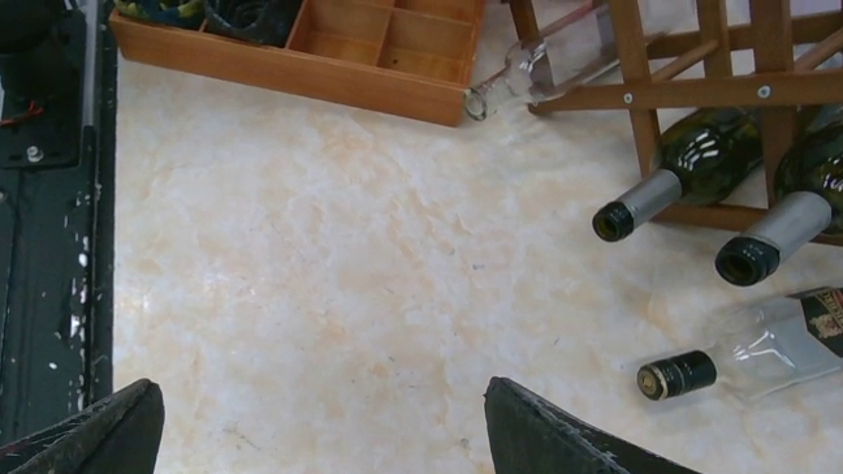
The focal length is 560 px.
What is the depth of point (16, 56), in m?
0.480
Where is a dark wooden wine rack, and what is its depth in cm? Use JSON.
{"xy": [786, 83], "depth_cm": 36.7}
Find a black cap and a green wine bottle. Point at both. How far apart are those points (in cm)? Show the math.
Black cap: pixel (682, 374), depth: about 41.2 cm
Green wine bottle: pixel (709, 149), depth: about 42.9 cm
Difference across the image: about 17.5 cm
Depth difference = 42.9 - 41.2 = 1.7 cm
Total distance = sqrt(difference across the image^2 + depth difference^2) = sqrt(17.5^2 + 1.7^2) = 17.6 cm
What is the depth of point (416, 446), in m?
0.429
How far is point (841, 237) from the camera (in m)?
0.387
